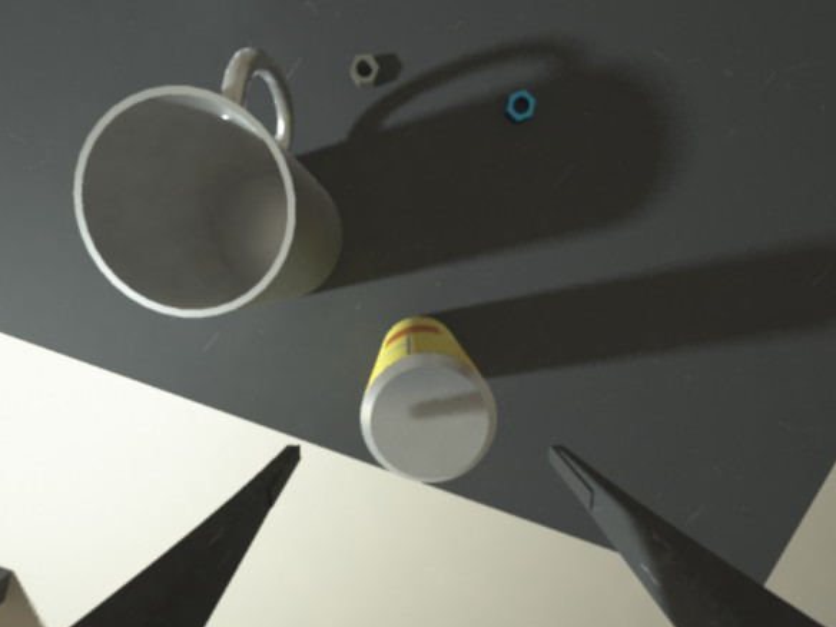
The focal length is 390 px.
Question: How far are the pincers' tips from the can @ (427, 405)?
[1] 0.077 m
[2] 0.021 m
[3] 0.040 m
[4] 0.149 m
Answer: 2

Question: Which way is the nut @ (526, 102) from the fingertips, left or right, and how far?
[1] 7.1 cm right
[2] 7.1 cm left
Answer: 1

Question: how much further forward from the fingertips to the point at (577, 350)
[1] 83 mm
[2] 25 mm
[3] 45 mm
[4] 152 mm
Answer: 4

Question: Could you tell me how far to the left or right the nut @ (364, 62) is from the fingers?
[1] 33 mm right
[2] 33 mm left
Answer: 2

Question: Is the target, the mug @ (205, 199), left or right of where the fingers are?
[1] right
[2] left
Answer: 2

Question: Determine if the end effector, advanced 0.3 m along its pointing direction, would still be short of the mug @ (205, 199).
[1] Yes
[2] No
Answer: 2

